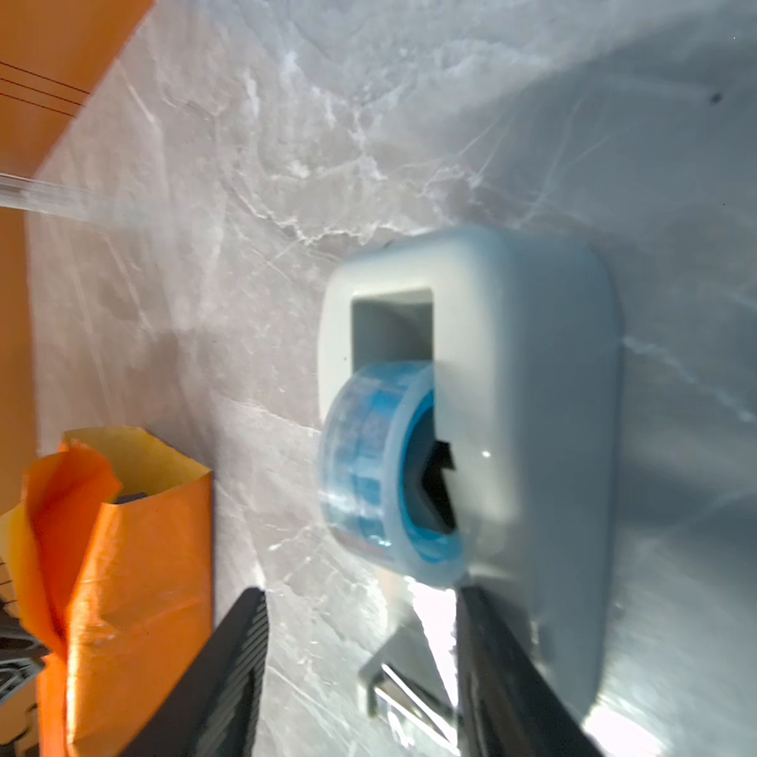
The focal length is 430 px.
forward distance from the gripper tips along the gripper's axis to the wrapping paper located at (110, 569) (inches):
4
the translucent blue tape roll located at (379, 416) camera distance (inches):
3
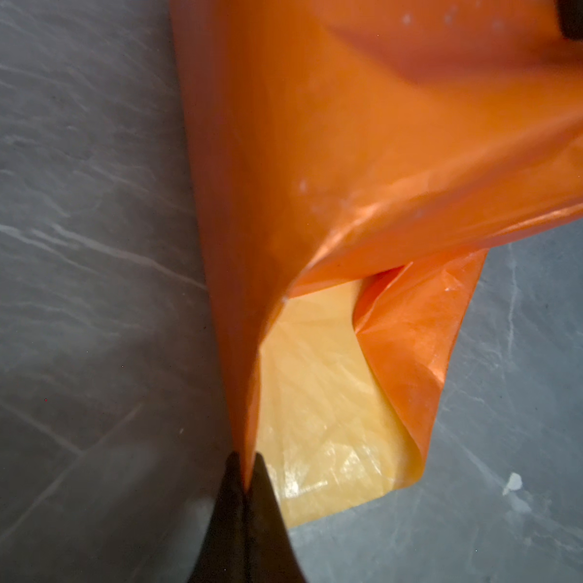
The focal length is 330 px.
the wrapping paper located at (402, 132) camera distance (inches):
2
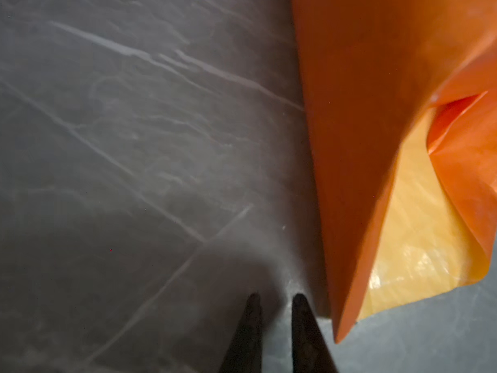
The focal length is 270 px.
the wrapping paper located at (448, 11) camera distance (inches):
2
